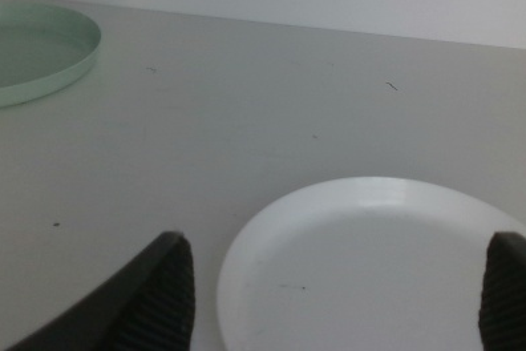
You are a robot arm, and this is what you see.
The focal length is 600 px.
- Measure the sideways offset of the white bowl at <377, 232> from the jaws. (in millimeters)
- Right 34 mm.
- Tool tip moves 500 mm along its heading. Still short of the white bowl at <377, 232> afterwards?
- Nope.
